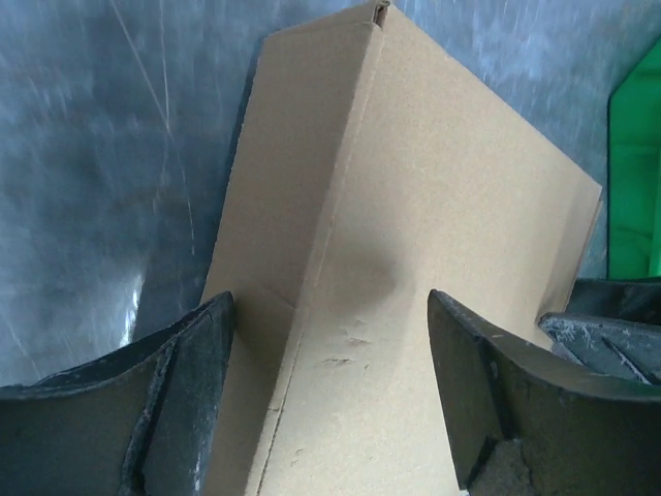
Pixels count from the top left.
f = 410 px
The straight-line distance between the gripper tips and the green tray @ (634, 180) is 0.44m.
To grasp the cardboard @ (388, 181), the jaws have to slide right.
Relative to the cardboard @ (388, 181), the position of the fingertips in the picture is lower.
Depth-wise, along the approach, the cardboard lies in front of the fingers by 0.02m.
